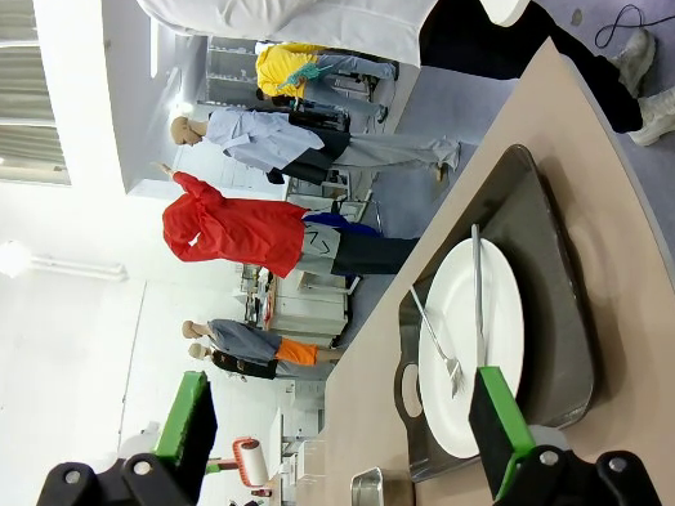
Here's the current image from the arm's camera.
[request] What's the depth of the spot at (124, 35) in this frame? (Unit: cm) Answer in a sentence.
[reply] In this image, the depth of the spot at (124, 35) is roughly 321.8 cm.
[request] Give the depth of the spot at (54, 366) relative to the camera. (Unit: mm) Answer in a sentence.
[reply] The spot at (54, 366) sits 4502 mm from the camera.
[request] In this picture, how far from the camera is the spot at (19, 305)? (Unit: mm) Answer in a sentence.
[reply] The range from the camera to the spot at (19, 305) is 4668 mm.
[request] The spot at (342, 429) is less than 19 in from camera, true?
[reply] no
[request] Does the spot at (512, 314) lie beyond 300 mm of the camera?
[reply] yes
